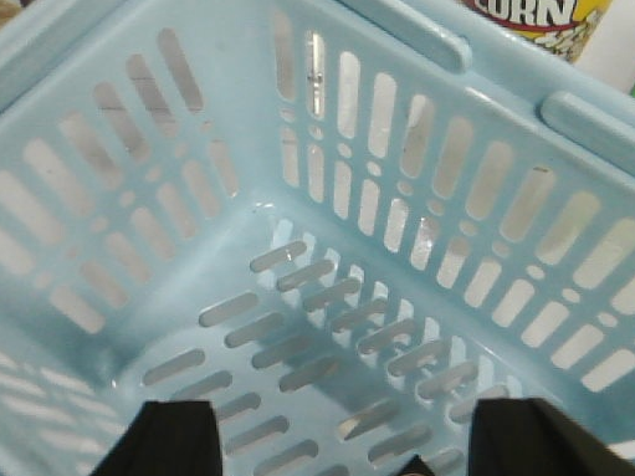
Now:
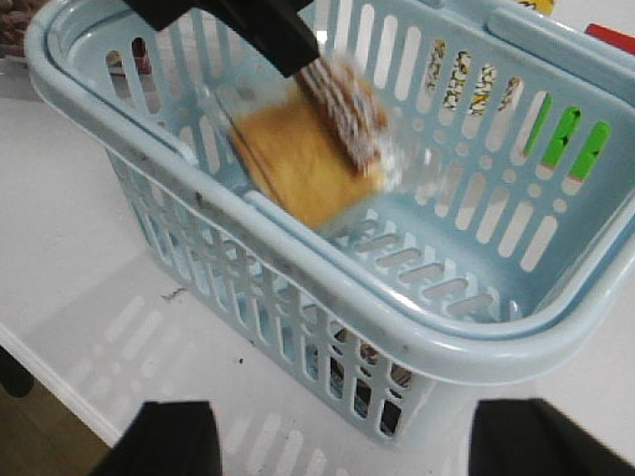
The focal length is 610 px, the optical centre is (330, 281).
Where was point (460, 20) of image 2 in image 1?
[497, 97]
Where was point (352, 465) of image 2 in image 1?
out of view
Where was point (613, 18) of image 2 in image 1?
out of view
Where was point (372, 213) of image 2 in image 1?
[380, 288]
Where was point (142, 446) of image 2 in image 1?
on the gripper
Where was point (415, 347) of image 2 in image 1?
out of view
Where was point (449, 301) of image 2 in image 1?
hidden
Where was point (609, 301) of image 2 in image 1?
out of view
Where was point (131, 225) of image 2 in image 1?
hidden
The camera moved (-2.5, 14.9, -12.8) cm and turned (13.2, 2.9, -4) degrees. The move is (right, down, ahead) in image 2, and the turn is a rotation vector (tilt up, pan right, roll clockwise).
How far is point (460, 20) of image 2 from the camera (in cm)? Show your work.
Same point in image 1: (497, 97)
Lens distortion: small
Corrected for the turn = (497, 97) rotated by (-13.2, -2.9, 4) degrees = (465, 254)
Disparity in y = 254 - 20 = 234 px
Pixels from centre = 254 - 281 = -27 px
Depth = (focal length × move down - pixels from centre × move ahead) / disparity = (610 × 14.9 - (-27) × (-12.8)) / 234 = (9089 - 345.6) / 234 = 8743.4 / 234 = 37.4 cm
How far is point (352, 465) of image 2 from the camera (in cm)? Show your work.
Same point in image 1: out of view, so can't triangulate
Depth ≈ 38.3 cm
